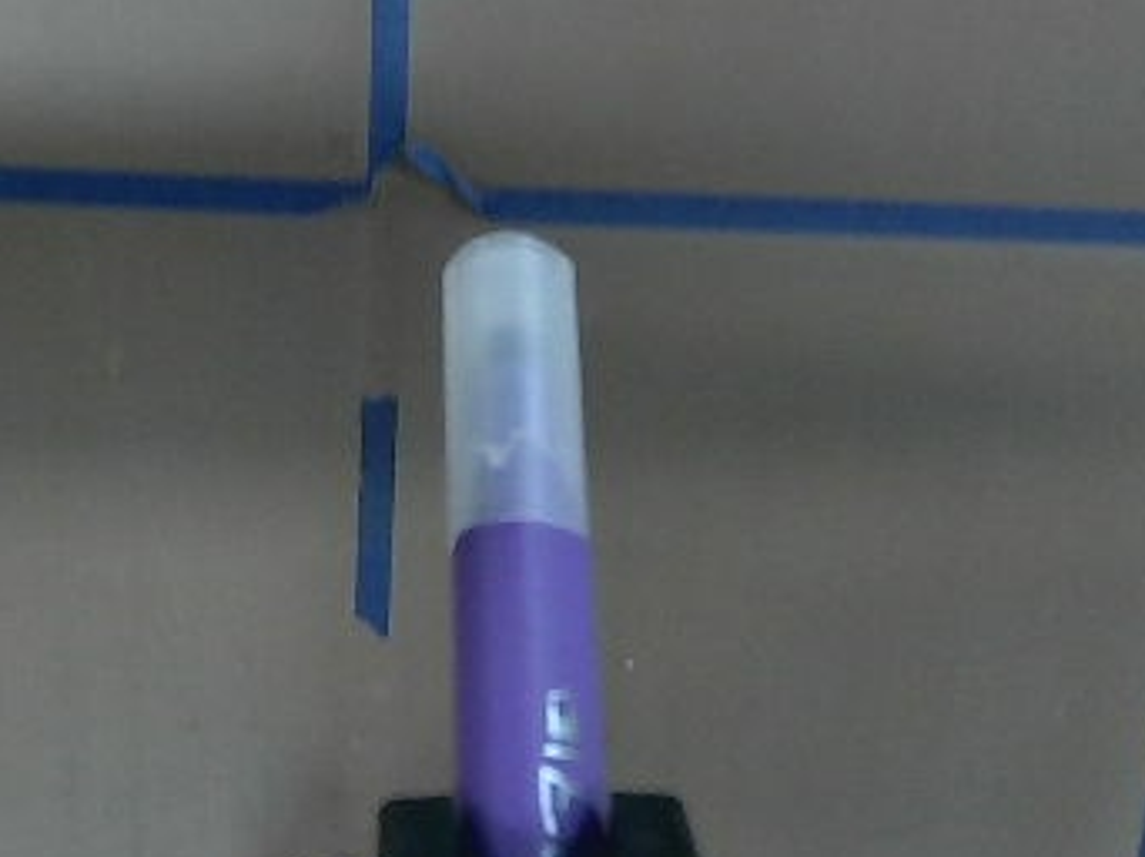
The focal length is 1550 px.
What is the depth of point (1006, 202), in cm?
41.5
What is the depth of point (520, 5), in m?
0.402
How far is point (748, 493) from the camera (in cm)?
43.6
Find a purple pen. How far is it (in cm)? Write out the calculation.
Position in the image: (520, 490)
Edges: (455, 677), (596, 671)
Size in the image = √((596 - 455)² + (677 - 671)²) = 141 px
Actual size ≈ 1.4 cm
Depth = focal length · actual size / size in the image = 1550 · 1.4 / 141 = 15.4 cm
